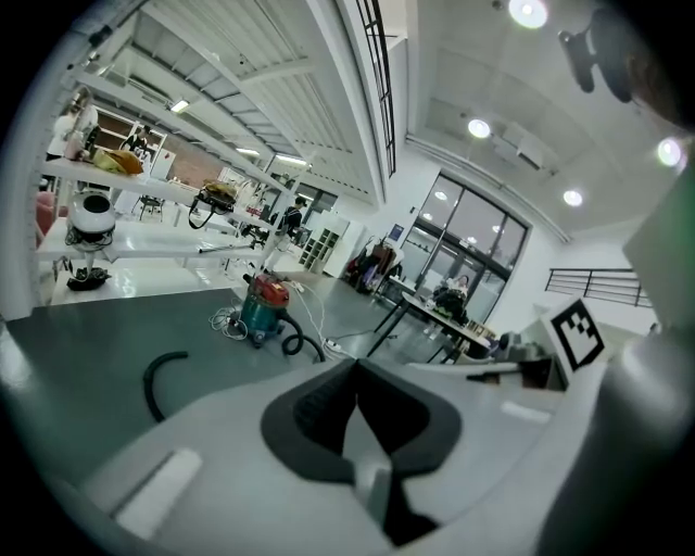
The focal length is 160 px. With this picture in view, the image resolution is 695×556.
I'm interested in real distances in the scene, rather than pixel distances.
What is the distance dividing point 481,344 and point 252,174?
3.116 metres

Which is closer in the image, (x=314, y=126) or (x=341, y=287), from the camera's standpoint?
(x=314, y=126)

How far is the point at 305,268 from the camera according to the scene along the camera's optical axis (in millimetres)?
4654

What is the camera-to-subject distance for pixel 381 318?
3009 mm

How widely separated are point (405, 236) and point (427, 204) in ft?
4.338

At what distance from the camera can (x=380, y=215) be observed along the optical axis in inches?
180.85

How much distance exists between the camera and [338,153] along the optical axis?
2938mm

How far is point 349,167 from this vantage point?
3.522 meters

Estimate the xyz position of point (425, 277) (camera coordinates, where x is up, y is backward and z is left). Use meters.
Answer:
(-0.053, -4.582, -2.197)

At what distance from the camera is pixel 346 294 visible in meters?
3.437

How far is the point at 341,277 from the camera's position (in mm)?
4642

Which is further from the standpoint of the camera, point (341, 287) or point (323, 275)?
point (323, 275)

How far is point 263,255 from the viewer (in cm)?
172.8

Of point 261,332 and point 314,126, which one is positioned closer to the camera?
point 261,332

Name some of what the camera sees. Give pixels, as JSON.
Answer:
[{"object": "white power cord", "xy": [225, 321]}]

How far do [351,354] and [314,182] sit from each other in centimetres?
563.0

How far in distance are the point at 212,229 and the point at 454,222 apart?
5636 mm

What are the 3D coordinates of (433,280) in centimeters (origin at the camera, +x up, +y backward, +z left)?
(-15.1, -453.0, -245.9)
